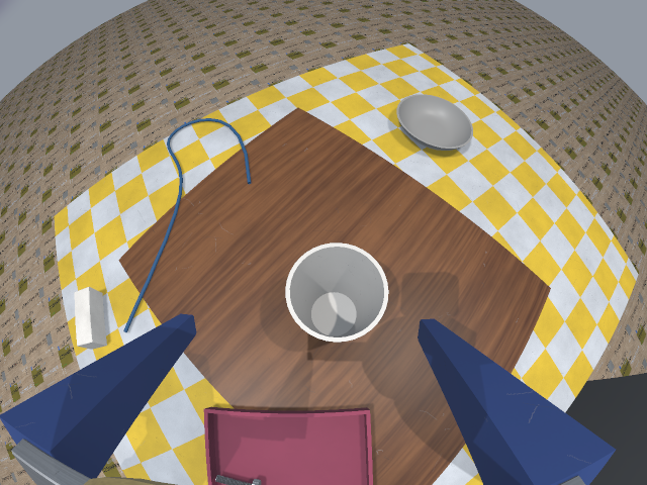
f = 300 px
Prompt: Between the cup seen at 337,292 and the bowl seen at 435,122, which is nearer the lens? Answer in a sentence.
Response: For the bowl seen at 435,122 versus the cup seen at 337,292, closer to the camera is the cup.

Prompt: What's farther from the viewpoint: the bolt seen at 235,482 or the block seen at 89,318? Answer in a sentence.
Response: In this photo, of the bolt seen at 235,482 and the block seen at 89,318, the more distant one is the block.

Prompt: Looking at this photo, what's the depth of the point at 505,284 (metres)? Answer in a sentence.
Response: The camera sees the point at 505,284 at a depth of 0.290 metres.

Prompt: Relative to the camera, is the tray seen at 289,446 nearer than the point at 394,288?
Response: yes

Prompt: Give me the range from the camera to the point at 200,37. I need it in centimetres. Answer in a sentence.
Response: The range from the camera to the point at 200,37 is 168.3 centimetres.

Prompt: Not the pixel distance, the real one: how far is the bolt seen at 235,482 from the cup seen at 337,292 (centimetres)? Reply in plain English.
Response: Straight-line distance, the bolt seen at 235,482 to the cup seen at 337,292: 21.3 centimetres.

